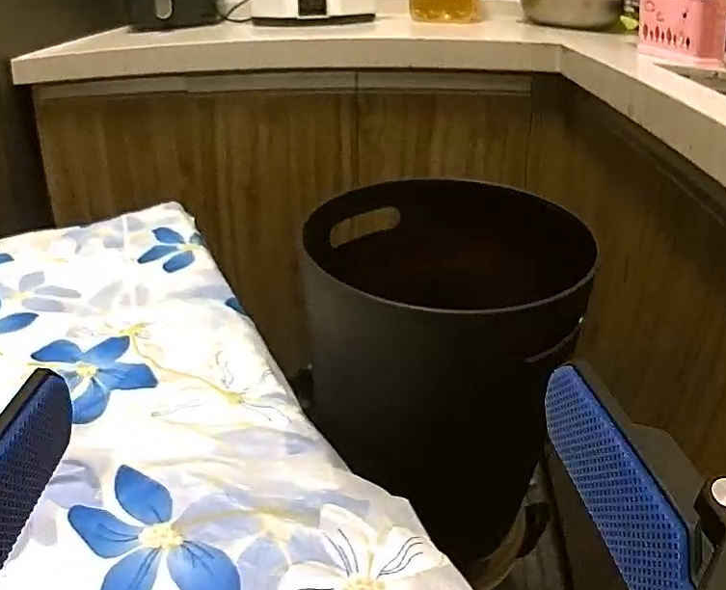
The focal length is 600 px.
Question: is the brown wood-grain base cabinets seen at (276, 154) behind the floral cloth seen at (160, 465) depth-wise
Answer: yes

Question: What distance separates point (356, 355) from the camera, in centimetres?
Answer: about 38 cm

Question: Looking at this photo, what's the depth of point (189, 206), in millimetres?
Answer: about 1024 mm

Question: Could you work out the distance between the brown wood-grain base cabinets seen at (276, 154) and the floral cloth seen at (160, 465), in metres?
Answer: about 0.74 m

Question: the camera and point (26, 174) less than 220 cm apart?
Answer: yes

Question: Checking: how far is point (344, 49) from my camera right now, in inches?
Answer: about 34 in

